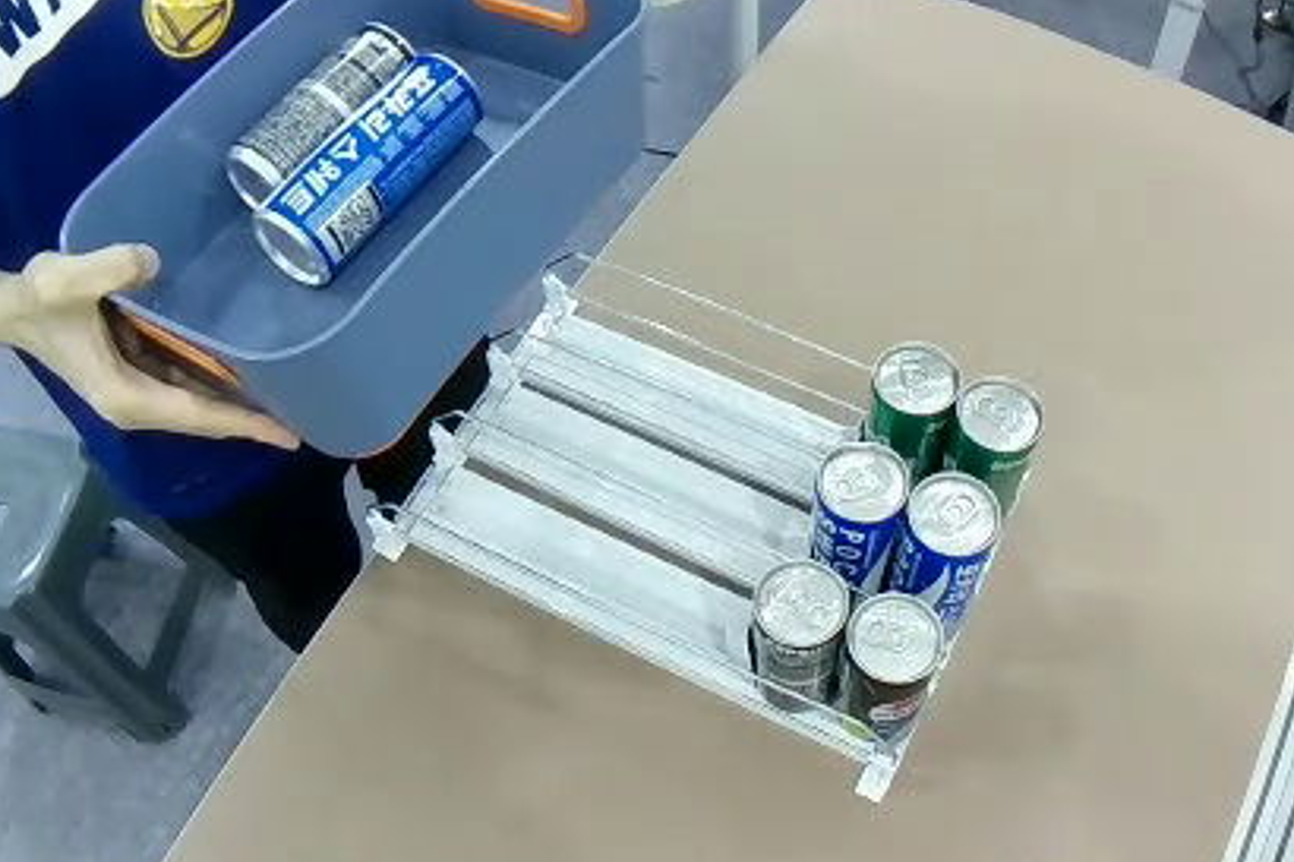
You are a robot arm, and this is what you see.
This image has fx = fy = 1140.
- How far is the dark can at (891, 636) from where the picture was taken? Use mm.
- 593 millimeters
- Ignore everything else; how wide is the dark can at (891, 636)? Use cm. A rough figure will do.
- 5 centimeters
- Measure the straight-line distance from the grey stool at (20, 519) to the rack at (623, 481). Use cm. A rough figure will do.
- 101 centimeters
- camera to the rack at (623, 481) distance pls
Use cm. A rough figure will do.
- 78 centimeters
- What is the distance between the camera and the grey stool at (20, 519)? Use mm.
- 1330 millimeters
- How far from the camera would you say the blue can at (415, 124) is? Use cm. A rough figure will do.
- 54 centimeters
